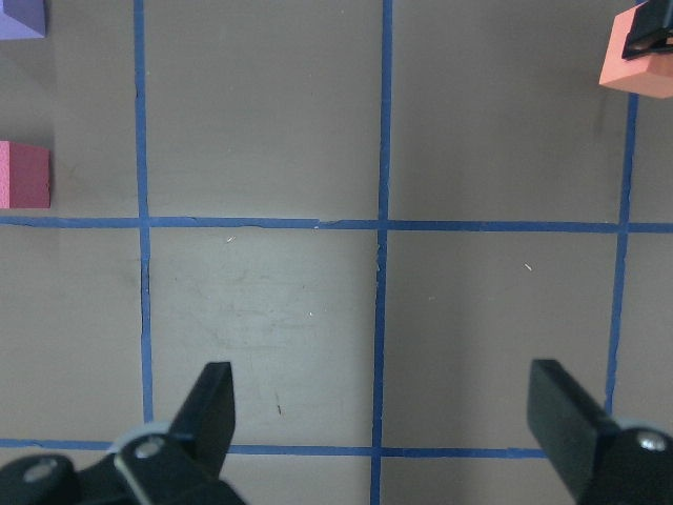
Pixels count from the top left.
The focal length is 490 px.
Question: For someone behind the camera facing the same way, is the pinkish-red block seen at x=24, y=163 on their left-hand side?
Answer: Yes

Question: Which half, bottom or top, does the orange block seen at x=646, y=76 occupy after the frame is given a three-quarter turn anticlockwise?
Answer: Bottom

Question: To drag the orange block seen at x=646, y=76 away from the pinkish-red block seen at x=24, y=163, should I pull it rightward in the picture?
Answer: Yes

